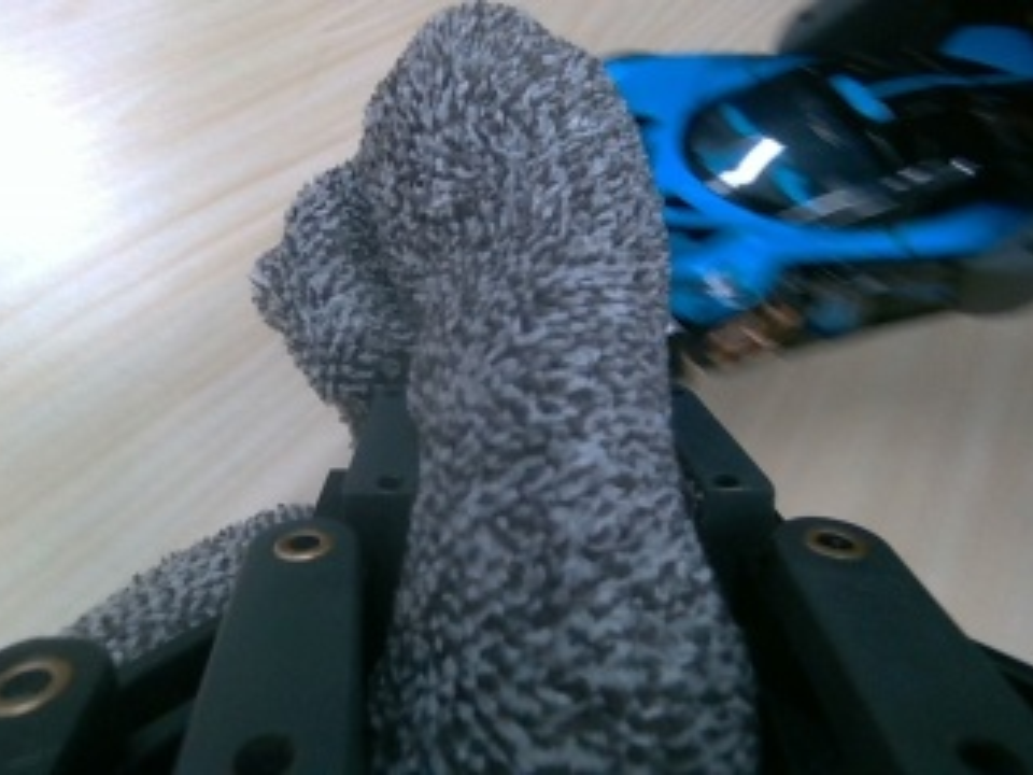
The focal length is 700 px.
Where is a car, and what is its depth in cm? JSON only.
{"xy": [853, 169], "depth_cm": 12.9}
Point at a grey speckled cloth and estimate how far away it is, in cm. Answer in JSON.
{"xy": [463, 272], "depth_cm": 8.5}
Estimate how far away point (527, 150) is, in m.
0.086
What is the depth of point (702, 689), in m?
0.058
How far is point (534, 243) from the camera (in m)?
0.081
